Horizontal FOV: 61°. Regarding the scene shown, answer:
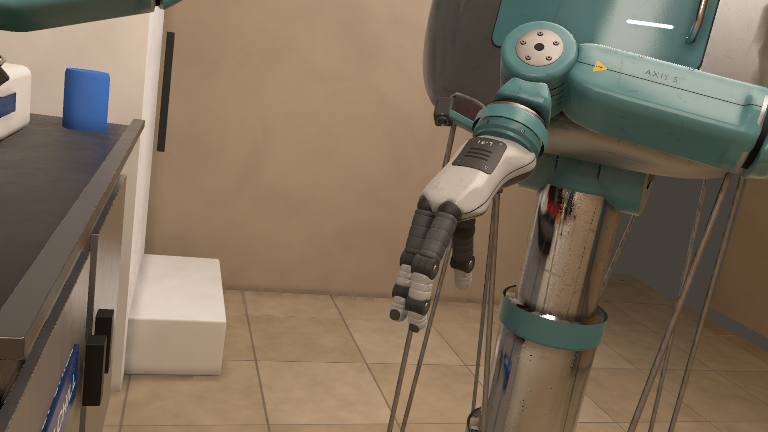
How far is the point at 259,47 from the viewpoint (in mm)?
2967

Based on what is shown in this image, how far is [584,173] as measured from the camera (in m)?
0.71

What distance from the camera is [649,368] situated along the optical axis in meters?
3.12

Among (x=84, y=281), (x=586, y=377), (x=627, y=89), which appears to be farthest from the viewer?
(x=84, y=281)

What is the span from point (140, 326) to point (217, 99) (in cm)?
116.7

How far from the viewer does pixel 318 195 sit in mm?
3224

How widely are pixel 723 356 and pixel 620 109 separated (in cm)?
341.7

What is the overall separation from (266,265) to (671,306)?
2.62m

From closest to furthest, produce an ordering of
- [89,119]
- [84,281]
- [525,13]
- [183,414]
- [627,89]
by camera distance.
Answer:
1. [627,89]
2. [525,13]
3. [84,281]
4. [89,119]
5. [183,414]

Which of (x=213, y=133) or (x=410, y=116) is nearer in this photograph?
(x=213, y=133)

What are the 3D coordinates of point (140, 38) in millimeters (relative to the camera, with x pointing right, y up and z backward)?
(-714, 520, -1914)

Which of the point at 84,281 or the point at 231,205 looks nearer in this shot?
the point at 84,281

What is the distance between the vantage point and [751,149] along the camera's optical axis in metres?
0.51

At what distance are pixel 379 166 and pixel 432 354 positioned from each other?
0.97 m

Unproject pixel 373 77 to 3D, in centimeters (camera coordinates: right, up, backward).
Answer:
(-5.1, 66.7, -314.5)

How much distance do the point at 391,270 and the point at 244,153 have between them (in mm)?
978

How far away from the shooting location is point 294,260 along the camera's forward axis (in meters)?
3.28

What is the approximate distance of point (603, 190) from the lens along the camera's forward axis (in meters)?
0.71

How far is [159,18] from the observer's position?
2.42 metres

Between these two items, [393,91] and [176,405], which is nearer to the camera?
[176,405]

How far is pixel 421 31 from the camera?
10.337 ft

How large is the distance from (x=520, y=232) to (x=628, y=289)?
1283 mm

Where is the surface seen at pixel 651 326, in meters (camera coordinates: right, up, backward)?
(1.530, -0.632, -3.734)
